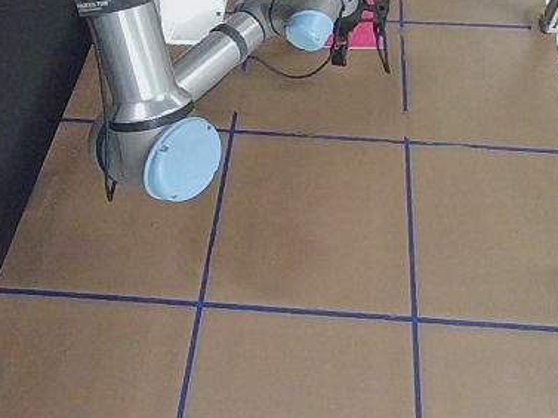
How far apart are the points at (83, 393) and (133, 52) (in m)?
0.62
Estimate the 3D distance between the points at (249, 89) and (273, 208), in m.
0.34
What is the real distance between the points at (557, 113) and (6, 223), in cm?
128.9
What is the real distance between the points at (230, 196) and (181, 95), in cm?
46.4
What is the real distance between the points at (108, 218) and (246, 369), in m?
0.42
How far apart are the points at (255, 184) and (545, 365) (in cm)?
64.7
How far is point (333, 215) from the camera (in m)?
1.13
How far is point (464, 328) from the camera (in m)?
1.00
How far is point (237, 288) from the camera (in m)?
1.04
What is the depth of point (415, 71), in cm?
136.8
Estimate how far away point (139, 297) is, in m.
1.03
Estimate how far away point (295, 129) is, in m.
1.26
